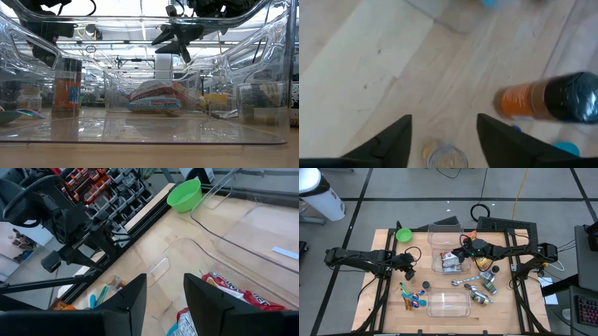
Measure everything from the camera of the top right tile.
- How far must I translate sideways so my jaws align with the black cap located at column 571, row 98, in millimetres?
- Right: 103 mm
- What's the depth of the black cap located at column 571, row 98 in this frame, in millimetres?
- 136 mm
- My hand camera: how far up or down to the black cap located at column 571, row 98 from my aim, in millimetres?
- Up: 2 mm
